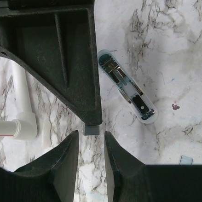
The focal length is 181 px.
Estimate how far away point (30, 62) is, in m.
0.125
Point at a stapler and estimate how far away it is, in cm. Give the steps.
Pixel: (125, 88)
Edges: (100, 51), (153, 121)
Apparent size = sqrt((153 - 100)^2 + (121 - 51)^2) = 88 px
Actual size ≈ 11.4 cm
Distance = focal length * actual size / apparent size = 181 * 11.4 / 88 = 23.4 cm
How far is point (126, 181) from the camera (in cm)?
4.5
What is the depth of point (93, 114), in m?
0.134
